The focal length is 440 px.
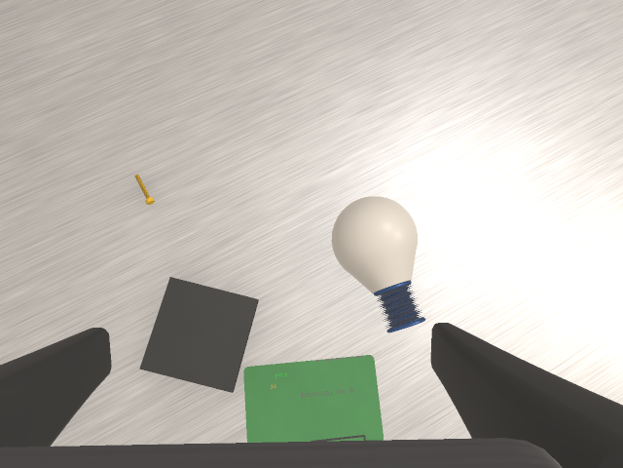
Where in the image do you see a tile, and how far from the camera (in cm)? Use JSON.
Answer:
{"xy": [200, 334], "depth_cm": 28.4}

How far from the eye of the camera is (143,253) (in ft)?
0.991

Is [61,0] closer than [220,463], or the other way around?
[220,463]

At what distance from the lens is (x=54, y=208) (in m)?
0.306

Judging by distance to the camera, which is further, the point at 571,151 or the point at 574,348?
the point at 571,151

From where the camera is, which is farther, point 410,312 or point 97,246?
point 97,246

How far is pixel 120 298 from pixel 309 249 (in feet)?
0.428

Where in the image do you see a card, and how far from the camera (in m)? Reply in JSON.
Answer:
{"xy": [313, 401], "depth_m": 0.284}

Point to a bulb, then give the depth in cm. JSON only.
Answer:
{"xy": [380, 254], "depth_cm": 26.0}

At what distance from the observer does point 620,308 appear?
0.312 metres

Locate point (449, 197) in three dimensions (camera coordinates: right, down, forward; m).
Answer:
(0.101, -0.027, 0.325)

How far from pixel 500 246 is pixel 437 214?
50 mm

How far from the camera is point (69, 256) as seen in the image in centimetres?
29.9

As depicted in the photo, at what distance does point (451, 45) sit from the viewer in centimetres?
35.7

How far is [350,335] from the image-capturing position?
0.297 metres

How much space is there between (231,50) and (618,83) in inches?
12.27

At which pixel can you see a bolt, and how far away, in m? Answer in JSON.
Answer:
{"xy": [148, 198], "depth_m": 0.306}

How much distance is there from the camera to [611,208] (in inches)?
13.01

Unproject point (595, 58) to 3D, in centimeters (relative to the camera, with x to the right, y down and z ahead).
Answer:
(23.2, -14.3, 36.2)

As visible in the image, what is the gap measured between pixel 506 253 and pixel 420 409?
0.124 meters

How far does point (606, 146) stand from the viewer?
34.3 cm
